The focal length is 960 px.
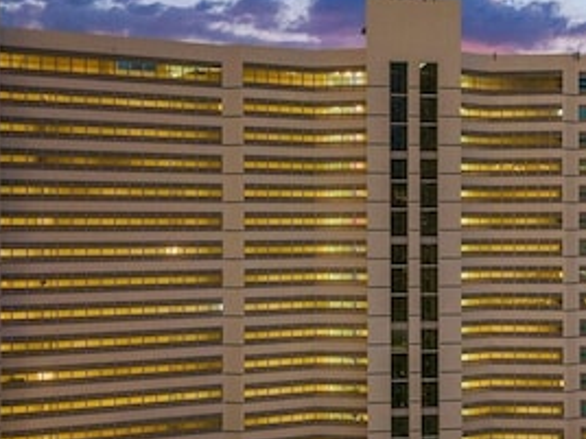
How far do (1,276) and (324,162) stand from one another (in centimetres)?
2506

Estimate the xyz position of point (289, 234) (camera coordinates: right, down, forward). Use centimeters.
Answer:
(-17, 119, 7440)

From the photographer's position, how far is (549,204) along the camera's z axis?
7444 cm

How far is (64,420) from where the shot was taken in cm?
6765

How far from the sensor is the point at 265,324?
73654 mm

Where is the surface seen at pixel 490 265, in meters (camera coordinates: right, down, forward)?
(15.54, 3.60, 74.22)

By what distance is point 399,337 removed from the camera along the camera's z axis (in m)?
72.2

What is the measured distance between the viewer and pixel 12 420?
218 feet

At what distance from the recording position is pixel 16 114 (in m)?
67.2

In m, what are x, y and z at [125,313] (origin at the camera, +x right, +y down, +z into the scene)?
(-11.97, 6.81, 70.57)

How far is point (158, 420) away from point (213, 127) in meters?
22.1

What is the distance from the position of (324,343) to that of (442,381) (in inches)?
376

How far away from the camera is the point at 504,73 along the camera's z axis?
2958 inches

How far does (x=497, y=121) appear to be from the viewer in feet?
246

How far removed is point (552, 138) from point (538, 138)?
1028 millimetres

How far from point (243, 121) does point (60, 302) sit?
18962mm

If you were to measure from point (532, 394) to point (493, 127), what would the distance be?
2123cm

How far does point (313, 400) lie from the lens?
244 feet
